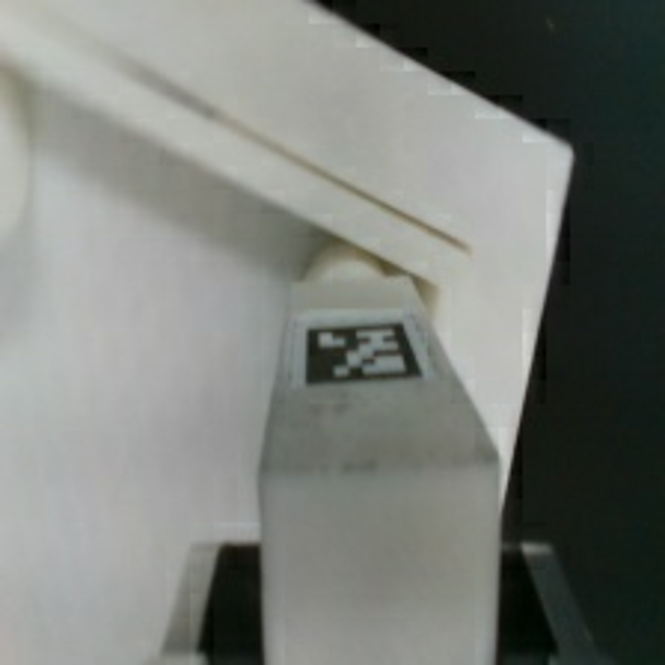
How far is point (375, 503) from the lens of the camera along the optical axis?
0.207 ft

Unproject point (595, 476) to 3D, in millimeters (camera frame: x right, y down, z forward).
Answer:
(86, 28, 156)

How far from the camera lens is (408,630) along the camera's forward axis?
0.066m

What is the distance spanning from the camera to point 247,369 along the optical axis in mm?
150

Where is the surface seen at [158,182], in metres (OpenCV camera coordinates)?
(-0.054, -0.025, 0.143)

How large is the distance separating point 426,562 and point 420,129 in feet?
0.226

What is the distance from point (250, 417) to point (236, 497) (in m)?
0.016

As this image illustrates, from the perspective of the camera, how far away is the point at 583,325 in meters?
0.150

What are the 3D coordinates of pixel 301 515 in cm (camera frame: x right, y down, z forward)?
(-0.5, 1.4, 6.3)

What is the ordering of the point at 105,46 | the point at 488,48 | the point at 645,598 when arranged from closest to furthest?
1. the point at 105,46
2. the point at 488,48
3. the point at 645,598

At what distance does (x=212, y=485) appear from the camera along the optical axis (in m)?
0.154

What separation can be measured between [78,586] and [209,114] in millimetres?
105

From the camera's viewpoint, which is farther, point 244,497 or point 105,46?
point 244,497

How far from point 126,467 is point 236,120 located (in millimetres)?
80

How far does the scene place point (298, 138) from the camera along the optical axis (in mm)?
116

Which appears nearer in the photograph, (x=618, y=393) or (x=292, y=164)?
(x=292, y=164)

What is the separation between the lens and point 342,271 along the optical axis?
0.404 ft

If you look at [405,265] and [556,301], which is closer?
[405,265]

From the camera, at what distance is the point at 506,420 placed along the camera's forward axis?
4.88 inches

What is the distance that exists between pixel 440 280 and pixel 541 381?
2.13 inches

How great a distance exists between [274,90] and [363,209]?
27 mm

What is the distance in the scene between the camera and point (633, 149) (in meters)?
0.144

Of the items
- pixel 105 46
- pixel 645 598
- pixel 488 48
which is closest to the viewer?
pixel 105 46
